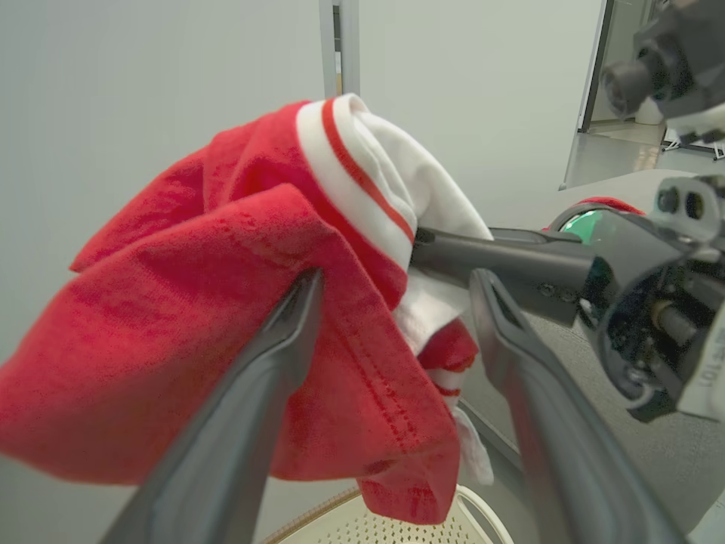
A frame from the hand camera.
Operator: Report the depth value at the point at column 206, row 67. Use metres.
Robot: 0.672 meters
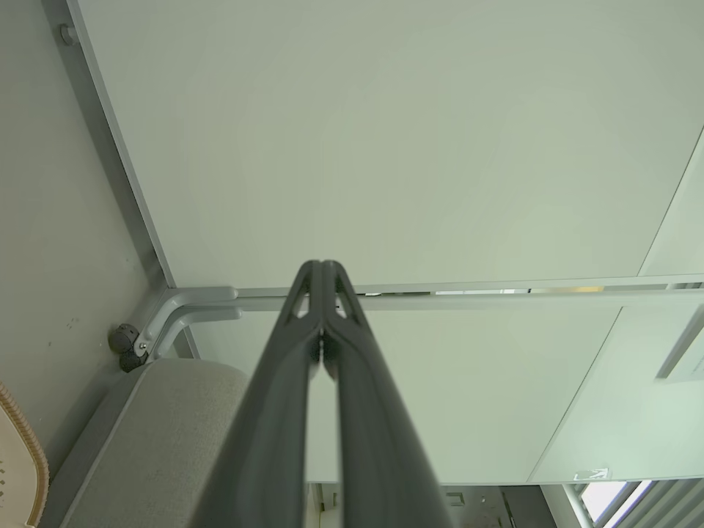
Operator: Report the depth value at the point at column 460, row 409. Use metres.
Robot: 1.265 meters
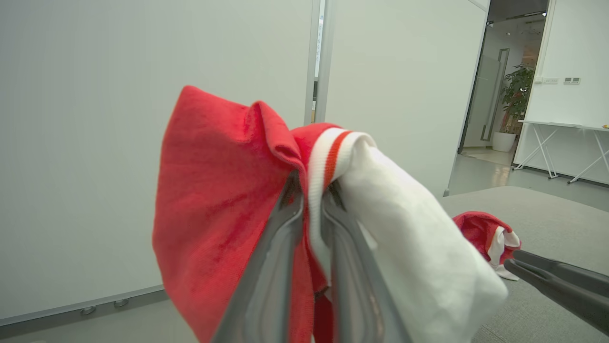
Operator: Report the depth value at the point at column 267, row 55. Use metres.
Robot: 0.717 meters
